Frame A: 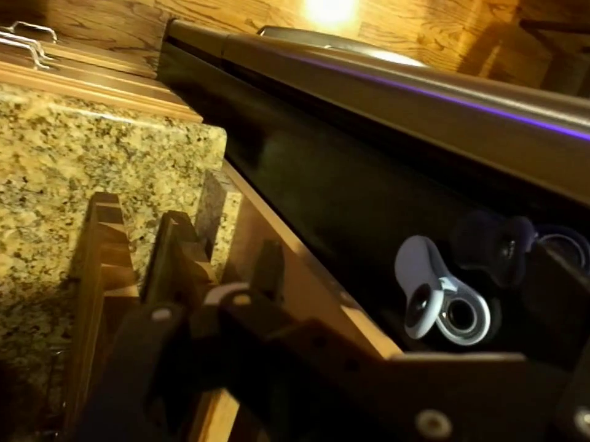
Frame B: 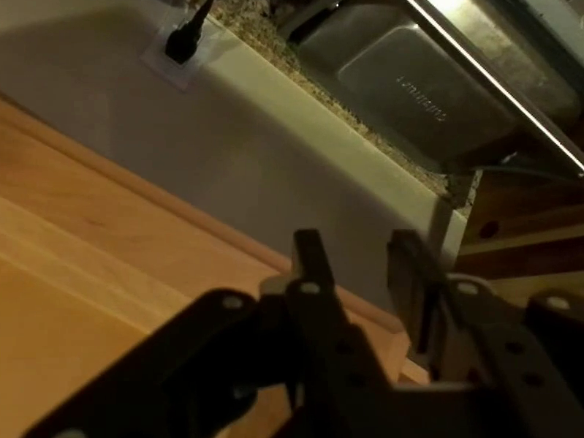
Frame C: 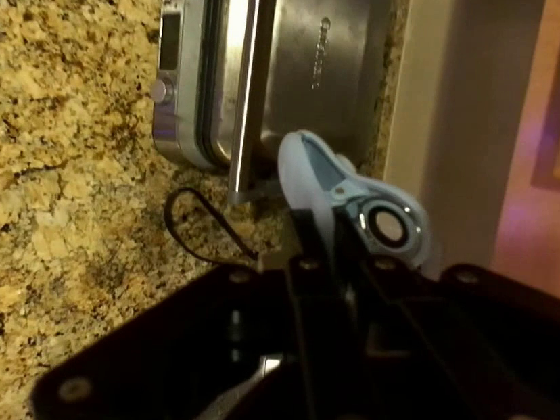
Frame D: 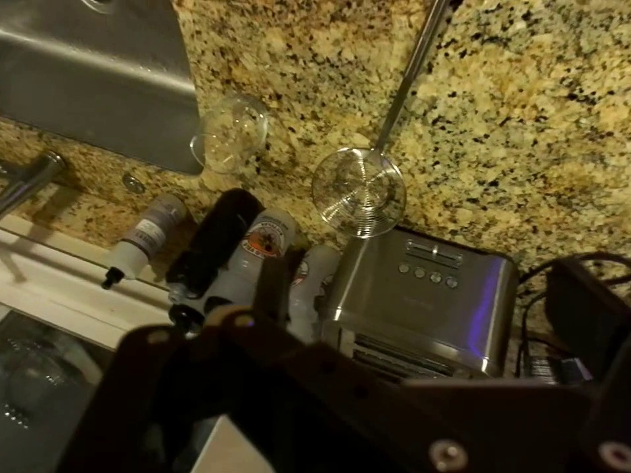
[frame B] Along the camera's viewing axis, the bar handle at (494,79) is 51.2 cm out.
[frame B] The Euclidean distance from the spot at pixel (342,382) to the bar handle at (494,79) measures 48.6 cm.
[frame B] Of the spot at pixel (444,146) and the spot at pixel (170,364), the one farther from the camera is the spot at pixel (444,146).
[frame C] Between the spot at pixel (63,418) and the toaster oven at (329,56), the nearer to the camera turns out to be the spot at pixel (63,418).
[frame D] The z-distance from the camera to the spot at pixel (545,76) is 51.4 cm.
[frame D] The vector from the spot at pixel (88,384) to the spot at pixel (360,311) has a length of 69.0 cm.
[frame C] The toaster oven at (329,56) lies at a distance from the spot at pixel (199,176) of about 24.2 cm.
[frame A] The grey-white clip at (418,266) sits 25.8 cm from the camera.
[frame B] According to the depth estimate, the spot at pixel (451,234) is 85.2 cm from the camera.
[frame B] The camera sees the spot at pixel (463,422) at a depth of 8.9 cm.
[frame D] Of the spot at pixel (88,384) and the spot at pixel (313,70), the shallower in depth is the spot at pixel (313,70).
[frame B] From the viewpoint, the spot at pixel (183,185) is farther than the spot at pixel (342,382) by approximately 57.4 cm.
